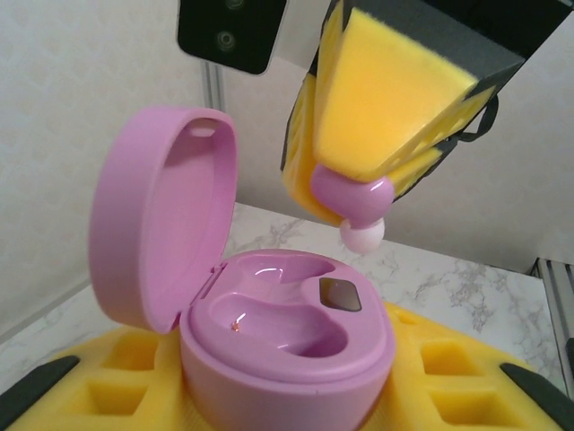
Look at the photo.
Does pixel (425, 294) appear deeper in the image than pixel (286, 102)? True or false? false
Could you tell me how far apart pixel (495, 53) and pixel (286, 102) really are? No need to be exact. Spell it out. seventy centimetres
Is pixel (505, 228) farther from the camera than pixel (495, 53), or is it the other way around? pixel (505, 228)
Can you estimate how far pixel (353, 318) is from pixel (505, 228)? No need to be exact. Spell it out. seventy-three centimetres
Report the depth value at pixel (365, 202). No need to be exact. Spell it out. eight centimetres
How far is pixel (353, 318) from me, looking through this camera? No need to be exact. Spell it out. seven centimetres
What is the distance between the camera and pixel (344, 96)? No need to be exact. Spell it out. eight centimetres
